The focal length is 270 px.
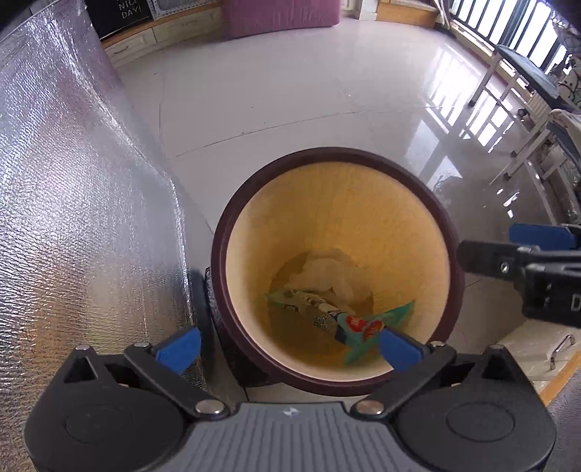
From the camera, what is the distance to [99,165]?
218 mm

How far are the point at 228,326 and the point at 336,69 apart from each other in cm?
133.5

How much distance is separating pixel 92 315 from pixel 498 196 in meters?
1.257

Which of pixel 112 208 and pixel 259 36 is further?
pixel 259 36

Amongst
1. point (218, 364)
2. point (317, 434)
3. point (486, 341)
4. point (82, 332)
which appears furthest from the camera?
point (486, 341)

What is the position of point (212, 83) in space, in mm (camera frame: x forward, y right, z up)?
(1029, -367, 845)

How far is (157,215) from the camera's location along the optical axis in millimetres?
347

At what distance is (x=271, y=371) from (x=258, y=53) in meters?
1.518

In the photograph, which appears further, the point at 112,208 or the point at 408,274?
the point at 408,274

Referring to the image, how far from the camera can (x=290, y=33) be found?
120.4 centimetres

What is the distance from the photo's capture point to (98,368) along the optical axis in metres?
0.069

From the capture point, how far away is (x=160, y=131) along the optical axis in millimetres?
936

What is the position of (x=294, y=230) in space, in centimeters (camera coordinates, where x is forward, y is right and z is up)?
(39.3, 0.5, 4.9)

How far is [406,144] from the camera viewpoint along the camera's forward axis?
90.4cm

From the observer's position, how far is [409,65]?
1.112m

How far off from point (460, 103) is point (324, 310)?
1.407 metres

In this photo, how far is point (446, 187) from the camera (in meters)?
0.848

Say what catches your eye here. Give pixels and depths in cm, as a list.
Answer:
- waste bin (337,268): 43.3 cm
- green snack wrapper (363,326): 31.2 cm
- tiled floor (290,90): 99.5 cm
- foil-covered panel (73,181): 17.2 cm
